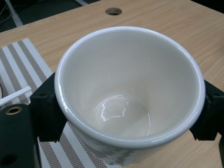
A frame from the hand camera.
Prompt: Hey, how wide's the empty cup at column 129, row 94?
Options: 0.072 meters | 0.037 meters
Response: 0.072 meters

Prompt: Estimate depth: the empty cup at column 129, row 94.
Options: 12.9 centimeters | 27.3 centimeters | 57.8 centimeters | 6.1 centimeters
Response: 12.9 centimeters

